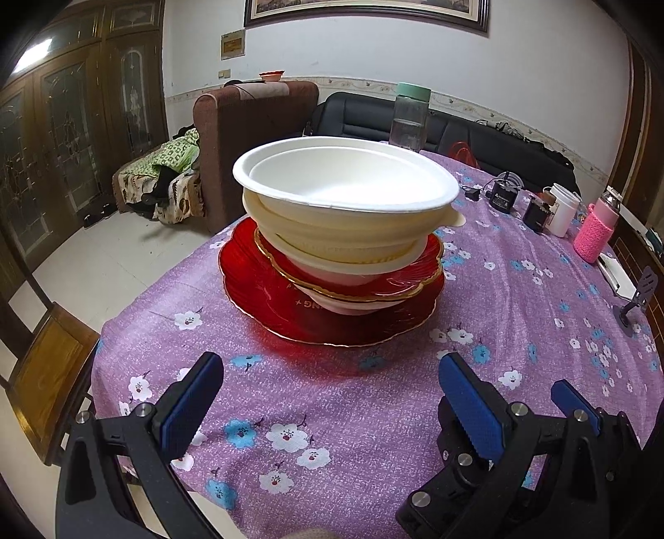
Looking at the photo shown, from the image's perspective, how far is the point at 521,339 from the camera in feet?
0.719

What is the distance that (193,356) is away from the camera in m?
0.182

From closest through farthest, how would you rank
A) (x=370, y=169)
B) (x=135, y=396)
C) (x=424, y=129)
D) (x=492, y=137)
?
(x=135, y=396) → (x=370, y=169) → (x=424, y=129) → (x=492, y=137)

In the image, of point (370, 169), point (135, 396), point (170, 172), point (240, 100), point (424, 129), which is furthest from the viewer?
point (170, 172)

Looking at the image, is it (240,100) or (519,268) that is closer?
(519,268)

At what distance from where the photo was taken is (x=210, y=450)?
131mm

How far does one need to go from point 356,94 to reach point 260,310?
184.5cm

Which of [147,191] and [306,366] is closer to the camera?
[306,366]

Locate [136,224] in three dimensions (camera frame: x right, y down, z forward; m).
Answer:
(-1.680, -0.476, 1.691)

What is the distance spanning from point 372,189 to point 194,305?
198 millimetres

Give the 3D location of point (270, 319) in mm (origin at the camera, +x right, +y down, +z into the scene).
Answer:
(-43, 28, 175)

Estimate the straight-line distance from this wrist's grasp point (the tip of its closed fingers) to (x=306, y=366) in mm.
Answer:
71

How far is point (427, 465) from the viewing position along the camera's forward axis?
136 millimetres

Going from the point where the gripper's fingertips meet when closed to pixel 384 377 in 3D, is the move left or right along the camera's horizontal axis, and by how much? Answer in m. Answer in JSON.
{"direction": "right", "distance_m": 0.042}

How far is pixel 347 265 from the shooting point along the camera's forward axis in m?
0.149

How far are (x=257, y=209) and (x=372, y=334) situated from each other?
0.111 m

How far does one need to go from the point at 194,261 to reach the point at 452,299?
11.73 inches

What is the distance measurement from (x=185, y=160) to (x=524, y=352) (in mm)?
1919

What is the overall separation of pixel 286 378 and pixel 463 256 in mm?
280

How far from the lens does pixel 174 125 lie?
2319 millimetres

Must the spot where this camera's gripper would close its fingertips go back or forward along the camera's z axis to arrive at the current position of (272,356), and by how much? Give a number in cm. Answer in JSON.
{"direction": "forward", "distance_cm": 6.1}

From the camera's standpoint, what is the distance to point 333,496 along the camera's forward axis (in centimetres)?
11.9

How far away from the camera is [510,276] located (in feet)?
0.979

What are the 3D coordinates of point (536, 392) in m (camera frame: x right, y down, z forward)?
(0.206, 0.114, 0.174)

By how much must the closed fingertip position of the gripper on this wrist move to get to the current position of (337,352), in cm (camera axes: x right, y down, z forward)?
(0.5, 2.5, 7.3)

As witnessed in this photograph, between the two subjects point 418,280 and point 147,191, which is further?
point 147,191

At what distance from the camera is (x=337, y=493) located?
12.1 cm
